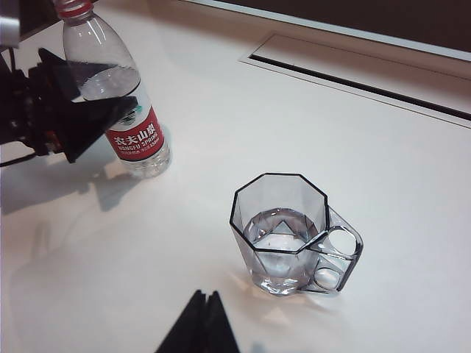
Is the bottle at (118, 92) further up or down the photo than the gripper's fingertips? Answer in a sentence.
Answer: The bottle at (118, 92) is further up in the photo.
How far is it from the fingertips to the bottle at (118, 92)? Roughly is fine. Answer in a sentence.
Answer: The bottle at (118, 92) is 30 centimeters away.
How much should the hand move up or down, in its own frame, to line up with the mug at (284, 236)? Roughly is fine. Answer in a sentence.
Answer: You'd move 15 centimeters down.
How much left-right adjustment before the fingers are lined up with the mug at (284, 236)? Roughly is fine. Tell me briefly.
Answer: Around 5 centimeters right.
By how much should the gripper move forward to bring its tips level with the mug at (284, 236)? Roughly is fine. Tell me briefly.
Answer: Something like 20 centimeters.
